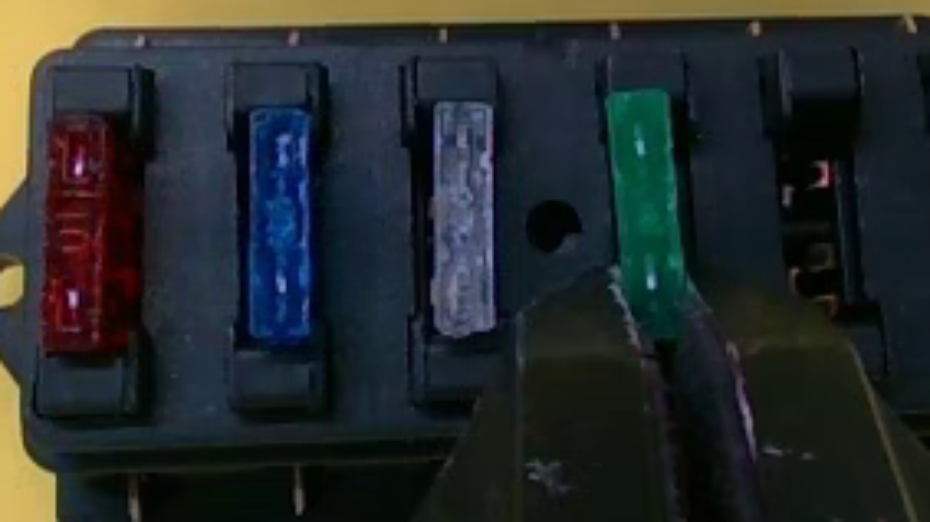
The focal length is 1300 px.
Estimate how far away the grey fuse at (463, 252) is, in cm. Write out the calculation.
Actual size ≈ 1.9 cm
Opposite edges: (463, 103), (463, 336)
Size in the image = 336 - 103 = 233 px
Distance from the camera = focal length × actual size / size in the image = 1300 × 1.9 / 233 = 10.6 cm
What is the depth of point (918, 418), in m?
0.110
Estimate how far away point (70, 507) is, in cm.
11.7
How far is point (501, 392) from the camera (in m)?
0.078
